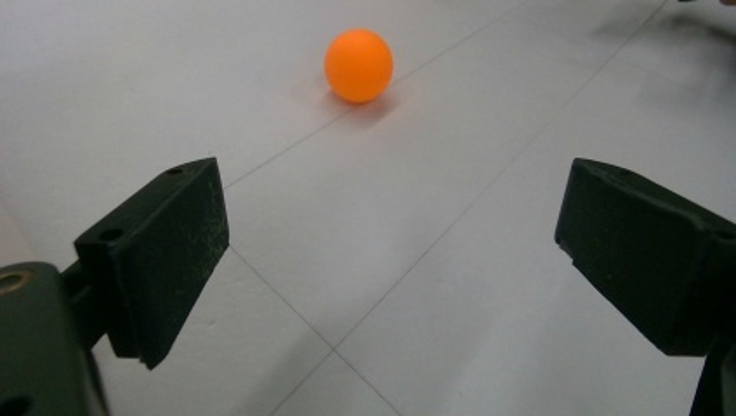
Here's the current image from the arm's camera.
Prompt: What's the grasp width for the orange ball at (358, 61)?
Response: 0.04 m

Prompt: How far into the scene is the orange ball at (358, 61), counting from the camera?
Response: 0.20 m

